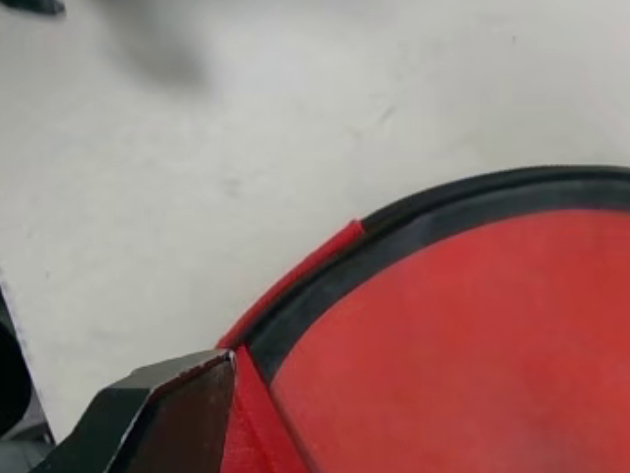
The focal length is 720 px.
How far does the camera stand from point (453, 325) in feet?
0.682

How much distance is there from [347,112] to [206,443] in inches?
7.95

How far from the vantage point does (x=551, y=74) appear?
27.2 centimetres

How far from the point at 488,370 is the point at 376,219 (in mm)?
60

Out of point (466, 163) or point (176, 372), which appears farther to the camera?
point (466, 163)

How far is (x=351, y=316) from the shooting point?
213mm

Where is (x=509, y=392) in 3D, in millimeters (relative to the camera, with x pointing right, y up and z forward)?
(55, -44, 195)

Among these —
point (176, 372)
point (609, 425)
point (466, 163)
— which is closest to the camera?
point (176, 372)

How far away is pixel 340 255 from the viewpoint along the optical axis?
0.730ft

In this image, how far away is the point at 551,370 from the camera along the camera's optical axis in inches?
7.73

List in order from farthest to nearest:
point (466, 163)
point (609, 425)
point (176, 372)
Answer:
1. point (466, 163)
2. point (609, 425)
3. point (176, 372)

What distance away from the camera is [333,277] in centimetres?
22.0

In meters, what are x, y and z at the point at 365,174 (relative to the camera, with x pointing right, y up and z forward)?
(0.019, 0.022, 0.262)

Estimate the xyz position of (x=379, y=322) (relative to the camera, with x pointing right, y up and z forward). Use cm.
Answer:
(1.9, -2.6, 21.1)

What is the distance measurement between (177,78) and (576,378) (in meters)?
0.194

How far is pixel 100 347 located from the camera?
0.240 m

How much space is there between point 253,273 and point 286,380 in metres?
0.052

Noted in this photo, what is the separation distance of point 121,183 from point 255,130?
0.175 feet

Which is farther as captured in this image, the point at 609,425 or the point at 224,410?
the point at 609,425

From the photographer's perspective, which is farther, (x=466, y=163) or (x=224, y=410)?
(x=466, y=163)

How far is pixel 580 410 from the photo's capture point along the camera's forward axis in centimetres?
18.9

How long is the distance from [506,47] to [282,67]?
8.9 cm

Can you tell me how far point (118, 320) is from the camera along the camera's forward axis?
24.6 cm
